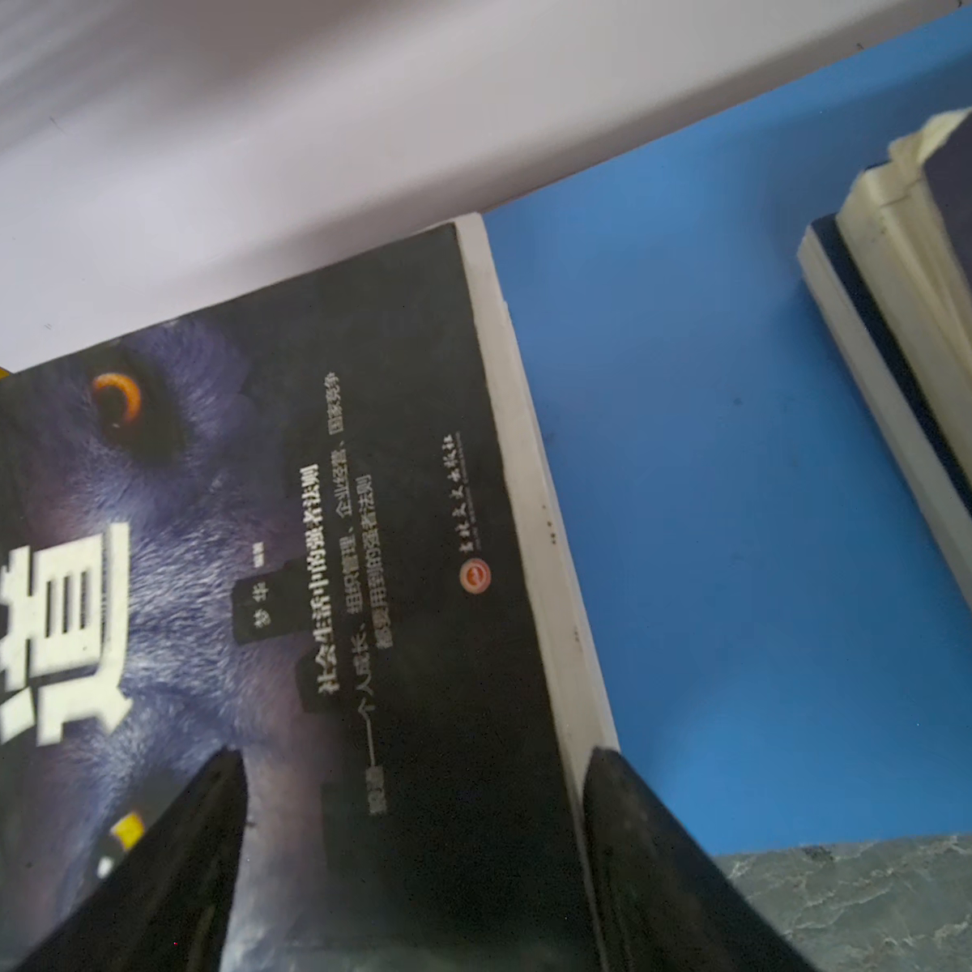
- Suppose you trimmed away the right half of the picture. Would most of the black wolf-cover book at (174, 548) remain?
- yes
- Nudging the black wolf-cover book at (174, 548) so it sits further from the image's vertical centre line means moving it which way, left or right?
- left
